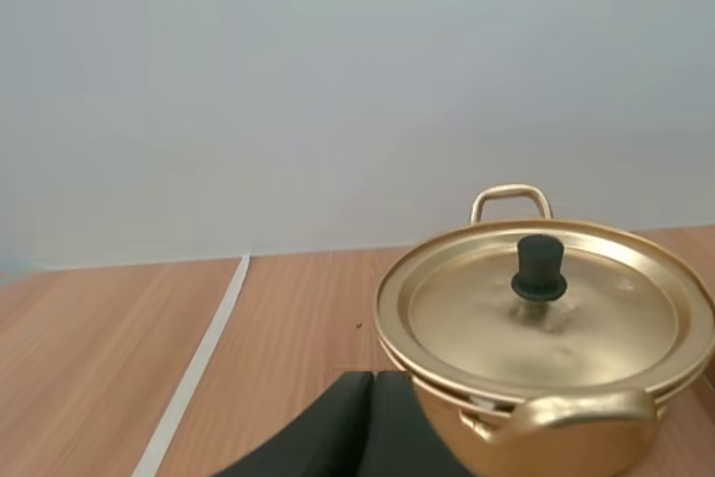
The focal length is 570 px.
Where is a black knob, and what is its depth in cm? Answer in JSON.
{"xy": [538, 267], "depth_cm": 27.5}
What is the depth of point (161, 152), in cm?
45.2
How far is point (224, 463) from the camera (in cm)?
29.5
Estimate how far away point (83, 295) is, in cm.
45.7
